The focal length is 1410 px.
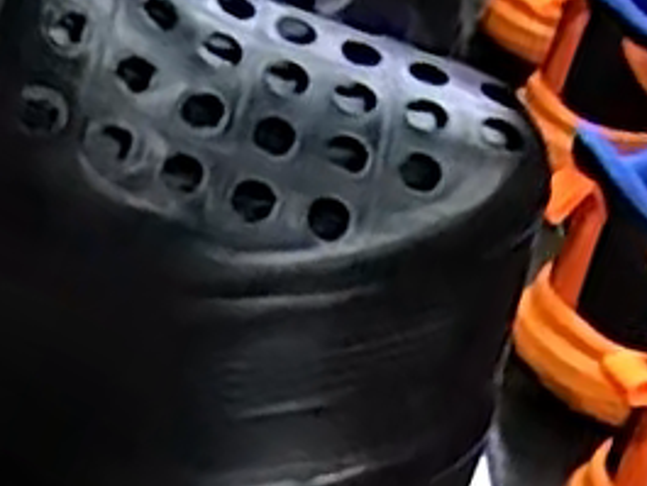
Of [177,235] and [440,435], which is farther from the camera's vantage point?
[440,435]

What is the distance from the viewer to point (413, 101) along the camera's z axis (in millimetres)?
340

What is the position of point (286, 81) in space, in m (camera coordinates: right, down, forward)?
(-0.009, -0.038, 0.336)

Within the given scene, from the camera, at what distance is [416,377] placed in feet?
1.124

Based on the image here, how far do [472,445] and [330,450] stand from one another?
0.045 meters

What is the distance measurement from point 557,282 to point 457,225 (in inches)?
10.57

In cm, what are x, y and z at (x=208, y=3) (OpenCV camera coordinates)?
(-2.7, -5.7, 33.6)

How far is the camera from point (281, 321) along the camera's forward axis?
32.6 cm

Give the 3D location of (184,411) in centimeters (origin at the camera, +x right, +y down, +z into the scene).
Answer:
(-3.4, 4.1, 34.3)

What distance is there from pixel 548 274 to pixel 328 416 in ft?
0.852

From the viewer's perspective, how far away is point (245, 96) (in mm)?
332

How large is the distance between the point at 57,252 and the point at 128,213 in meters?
0.021

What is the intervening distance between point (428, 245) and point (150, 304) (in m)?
0.066

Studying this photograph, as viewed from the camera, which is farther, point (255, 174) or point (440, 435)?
point (440, 435)

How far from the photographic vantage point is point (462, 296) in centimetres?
33.1

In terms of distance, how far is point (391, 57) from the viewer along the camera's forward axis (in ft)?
1.140

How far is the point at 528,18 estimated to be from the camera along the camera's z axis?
0.753m

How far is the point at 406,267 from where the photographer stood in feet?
1.065

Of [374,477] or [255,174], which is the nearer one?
[255,174]

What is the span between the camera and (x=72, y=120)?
1.026 ft
